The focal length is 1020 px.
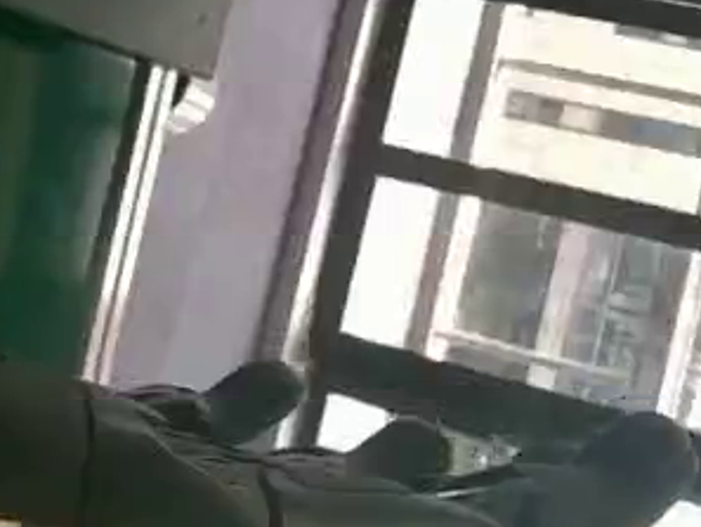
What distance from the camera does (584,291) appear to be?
2259 mm

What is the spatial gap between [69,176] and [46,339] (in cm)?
10.4

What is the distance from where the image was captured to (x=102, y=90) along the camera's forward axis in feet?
2.105

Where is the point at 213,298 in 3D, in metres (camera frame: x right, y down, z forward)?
(-0.258, 0.064, 1.993)

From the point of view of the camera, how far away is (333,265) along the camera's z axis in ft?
8.014

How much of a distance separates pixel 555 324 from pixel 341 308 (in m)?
0.506

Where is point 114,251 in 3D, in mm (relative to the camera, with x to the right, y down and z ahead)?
(-156, -9, 694)

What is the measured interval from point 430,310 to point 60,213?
1766mm

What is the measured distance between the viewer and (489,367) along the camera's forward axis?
2323 millimetres

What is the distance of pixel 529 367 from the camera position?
2.296 metres

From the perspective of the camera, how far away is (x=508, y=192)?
7.561ft

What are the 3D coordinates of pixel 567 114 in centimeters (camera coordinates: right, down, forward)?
(49.4, -33.8, 227.1)

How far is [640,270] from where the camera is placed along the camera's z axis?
87.40 inches

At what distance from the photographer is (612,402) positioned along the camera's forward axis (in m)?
2.238

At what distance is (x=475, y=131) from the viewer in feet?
7.659
